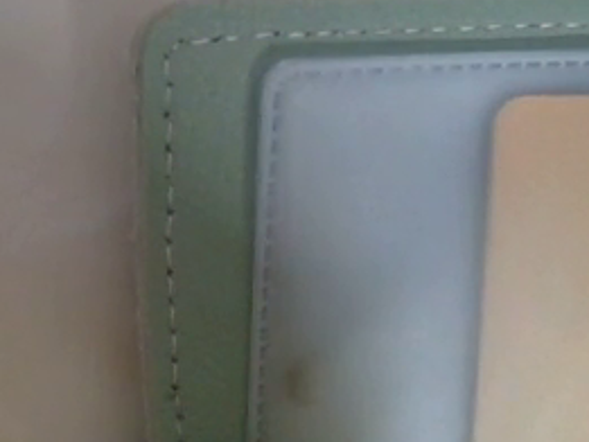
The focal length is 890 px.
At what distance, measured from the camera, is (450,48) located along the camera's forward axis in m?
0.09

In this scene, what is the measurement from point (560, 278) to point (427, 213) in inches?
0.65

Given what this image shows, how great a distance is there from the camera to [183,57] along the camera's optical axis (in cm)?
8.5

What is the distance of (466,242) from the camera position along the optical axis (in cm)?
9.5

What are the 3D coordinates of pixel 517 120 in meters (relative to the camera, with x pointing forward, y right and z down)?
(0.093, 0.022, -0.010)

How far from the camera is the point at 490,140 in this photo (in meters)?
0.09

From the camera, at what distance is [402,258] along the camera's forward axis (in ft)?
0.31

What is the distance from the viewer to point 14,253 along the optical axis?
8.5 cm

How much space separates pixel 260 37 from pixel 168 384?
0.119 feet

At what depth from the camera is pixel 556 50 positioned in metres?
0.10

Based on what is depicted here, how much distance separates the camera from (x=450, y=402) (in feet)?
0.32

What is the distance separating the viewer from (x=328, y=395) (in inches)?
3.74

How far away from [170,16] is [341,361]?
0.04 meters

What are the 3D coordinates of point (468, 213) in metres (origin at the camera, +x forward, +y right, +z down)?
(0.094, 0.018, -0.001)

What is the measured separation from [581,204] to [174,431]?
1.91 inches

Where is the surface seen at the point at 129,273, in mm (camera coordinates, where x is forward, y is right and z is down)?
(89, -17, 5)

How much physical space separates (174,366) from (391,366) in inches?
0.90
